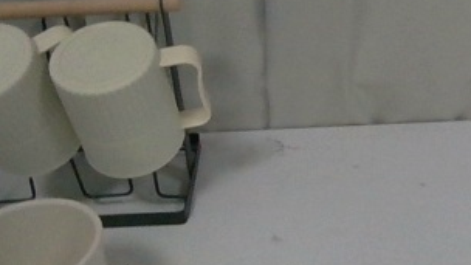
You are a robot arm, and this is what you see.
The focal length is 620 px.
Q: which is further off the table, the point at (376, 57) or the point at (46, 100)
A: Of the point at (376, 57) and the point at (46, 100), the point at (46, 100) is higher.
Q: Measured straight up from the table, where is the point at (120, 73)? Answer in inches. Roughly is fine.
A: The point at (120, 73) is 6 inches above the table.
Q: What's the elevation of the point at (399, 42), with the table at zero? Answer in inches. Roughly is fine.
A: The point at (399, 42) is 4 inches above the table.
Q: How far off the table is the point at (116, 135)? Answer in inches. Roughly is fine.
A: Measured up from the table, the point at (116, 135) is at 4 inches.
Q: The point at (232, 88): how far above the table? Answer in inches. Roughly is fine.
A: Measured up from the table, the point at (232, 88) is at 2 inches.
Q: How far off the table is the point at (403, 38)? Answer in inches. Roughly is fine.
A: Measured up from the table, the point at (403, 38) is at 4 inches.
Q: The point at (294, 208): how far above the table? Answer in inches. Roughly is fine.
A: The point at (294, 208) is 0 inches above the table.
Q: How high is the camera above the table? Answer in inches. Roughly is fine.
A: The camera is 13 inches above the table.
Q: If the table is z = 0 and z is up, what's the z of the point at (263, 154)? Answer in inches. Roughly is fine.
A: Measured up from the table, the point at (263, 154) is at 0 inches.
